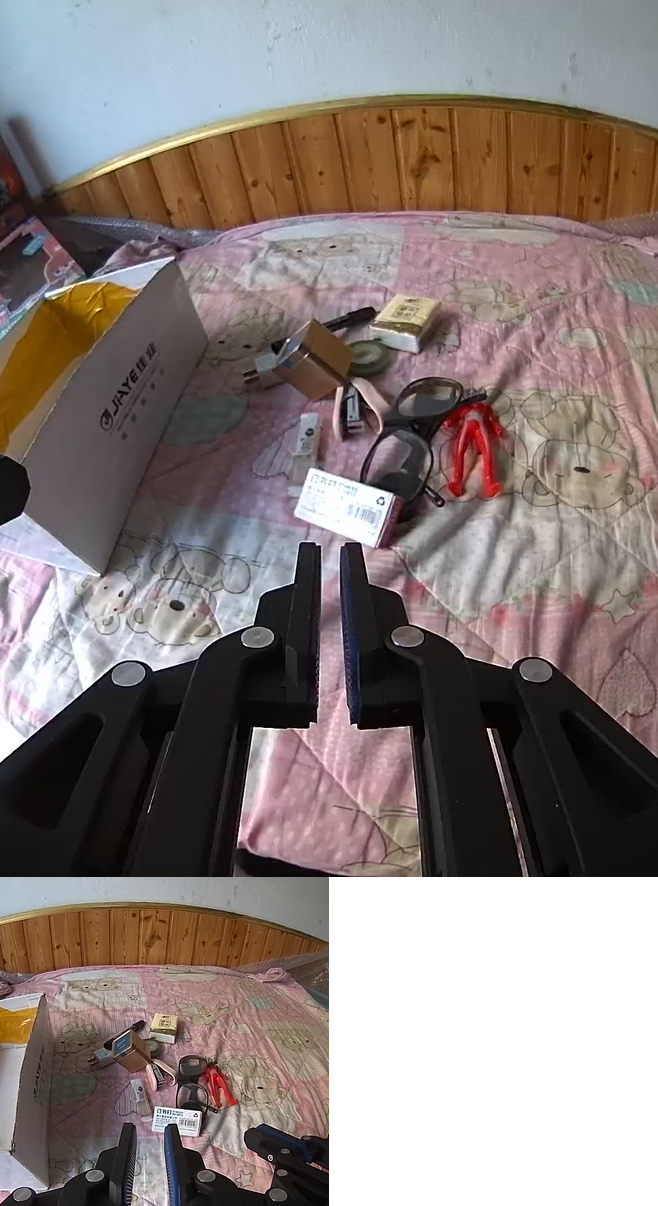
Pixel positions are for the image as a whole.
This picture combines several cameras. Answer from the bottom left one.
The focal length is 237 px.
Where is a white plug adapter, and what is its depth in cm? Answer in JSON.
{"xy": [99, 1060], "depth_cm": 42.3}
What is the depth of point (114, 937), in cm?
64.8
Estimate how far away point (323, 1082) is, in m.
0.424
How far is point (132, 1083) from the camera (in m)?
0.403
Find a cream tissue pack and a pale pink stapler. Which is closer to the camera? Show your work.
Cream tissue pack: pixel (164, 1028), depth ≈ 48.4 cm
Pale pink stapler: pixel (159, 1075), depth ≈ 40.4 cm
Compare the depths: 40.4 < 48.4
Closer to the camera: pale pink stapler
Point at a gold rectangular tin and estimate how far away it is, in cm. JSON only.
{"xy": [128, 1051], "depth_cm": 39.0}
